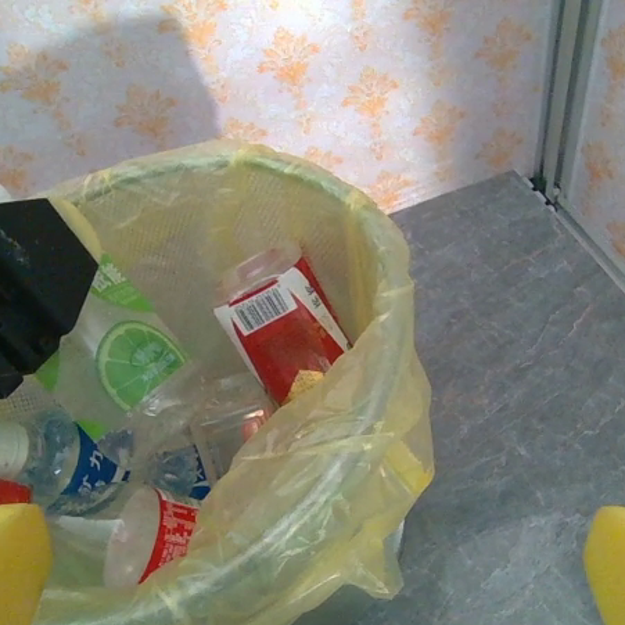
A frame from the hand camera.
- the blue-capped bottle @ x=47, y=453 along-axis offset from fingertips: 16.6 cm
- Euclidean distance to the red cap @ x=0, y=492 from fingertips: 23.7 cm
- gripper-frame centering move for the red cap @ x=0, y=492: left 15.6 cm; down 11.7 cm
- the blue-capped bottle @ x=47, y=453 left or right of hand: left
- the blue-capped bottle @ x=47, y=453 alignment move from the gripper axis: left 14.7 cm; down 11.8 cm
